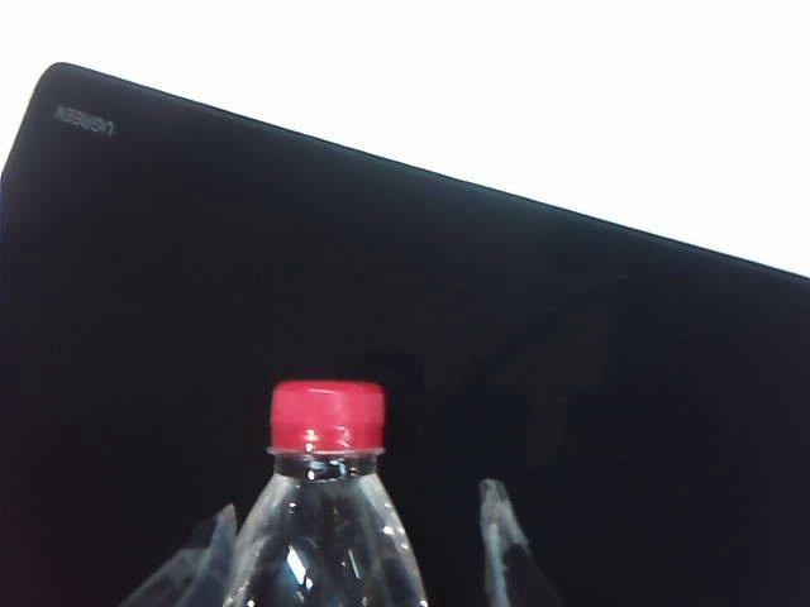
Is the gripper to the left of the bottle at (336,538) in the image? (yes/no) no
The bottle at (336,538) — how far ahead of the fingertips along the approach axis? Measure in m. about 0.036 m
